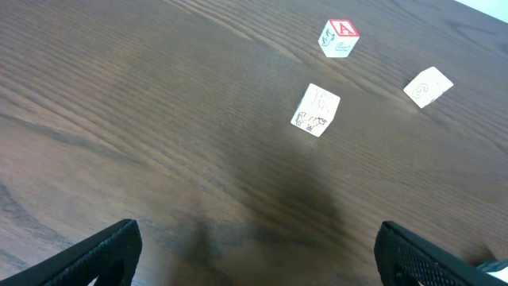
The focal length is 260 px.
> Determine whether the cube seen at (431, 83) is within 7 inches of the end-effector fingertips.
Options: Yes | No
No
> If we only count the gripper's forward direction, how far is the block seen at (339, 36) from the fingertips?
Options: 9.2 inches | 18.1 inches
9.2 inches
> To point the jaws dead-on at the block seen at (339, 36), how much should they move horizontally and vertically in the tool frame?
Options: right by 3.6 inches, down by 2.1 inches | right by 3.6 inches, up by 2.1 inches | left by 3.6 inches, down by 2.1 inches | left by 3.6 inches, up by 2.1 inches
right by 3.6 inches, up by 2.1 inches
